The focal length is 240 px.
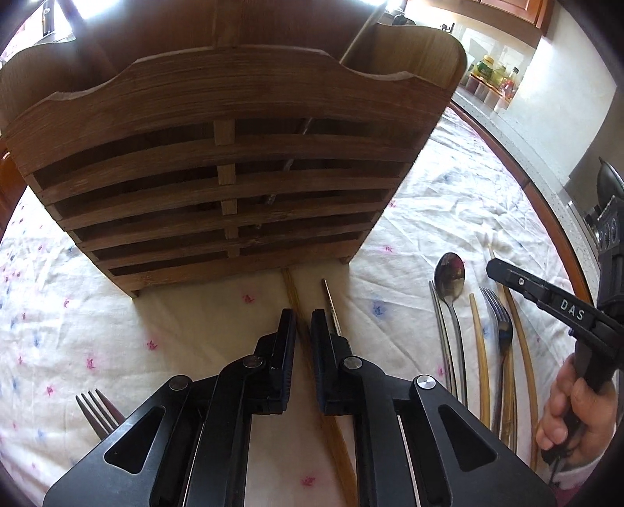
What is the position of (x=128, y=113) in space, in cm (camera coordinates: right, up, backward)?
(-4.2, 3.5, -3.9)

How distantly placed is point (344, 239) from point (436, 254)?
0.315ft

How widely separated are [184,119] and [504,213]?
357mm

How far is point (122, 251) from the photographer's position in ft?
0.27

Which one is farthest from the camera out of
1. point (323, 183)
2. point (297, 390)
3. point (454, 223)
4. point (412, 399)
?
point (454, 223)

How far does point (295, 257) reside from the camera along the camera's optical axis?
0.13 meters

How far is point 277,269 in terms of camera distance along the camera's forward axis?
0.14m

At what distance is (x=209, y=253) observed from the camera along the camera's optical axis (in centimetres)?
10.3

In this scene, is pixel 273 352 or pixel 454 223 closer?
pixel 273 352

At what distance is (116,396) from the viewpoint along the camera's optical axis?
0.271 feet

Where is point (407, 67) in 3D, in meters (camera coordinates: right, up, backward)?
(0.041, 0.072, -0.064)

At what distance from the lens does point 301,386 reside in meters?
0.11

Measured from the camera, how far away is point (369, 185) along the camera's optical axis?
0.09m

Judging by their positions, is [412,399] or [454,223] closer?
[412,399]

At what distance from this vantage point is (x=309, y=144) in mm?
67

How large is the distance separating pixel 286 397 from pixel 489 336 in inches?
6.58

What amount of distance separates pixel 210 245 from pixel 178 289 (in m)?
0.04

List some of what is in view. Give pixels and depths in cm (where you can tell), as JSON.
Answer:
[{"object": "wooden chopstick", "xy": [296, 307]}, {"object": "metal chopstick", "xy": [331, 307]}, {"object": "fork", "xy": [500, 323], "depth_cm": 13.6}, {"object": "slatted wooden utensil holder", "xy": [234, 164], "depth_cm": 6.6}]
